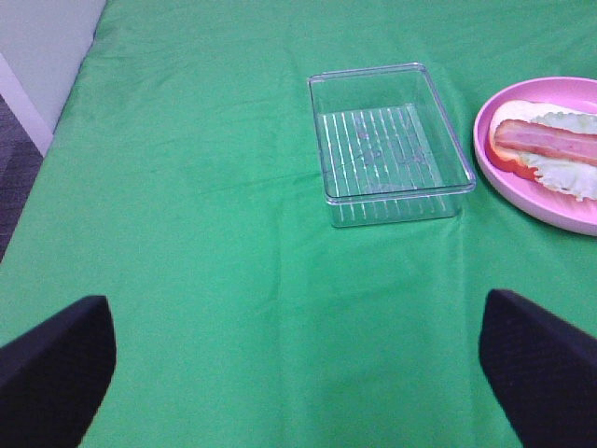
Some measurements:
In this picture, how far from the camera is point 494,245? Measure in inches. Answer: approx. 16.4 inches
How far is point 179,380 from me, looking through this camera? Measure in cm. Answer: approx. 36.1 centimeters
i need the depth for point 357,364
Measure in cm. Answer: approx. 35.9 centimeters
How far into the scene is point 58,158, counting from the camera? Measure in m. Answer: approx. 0.528 meters
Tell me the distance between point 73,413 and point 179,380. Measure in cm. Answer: approx. 27.9 centimeters
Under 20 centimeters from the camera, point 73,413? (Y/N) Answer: Y
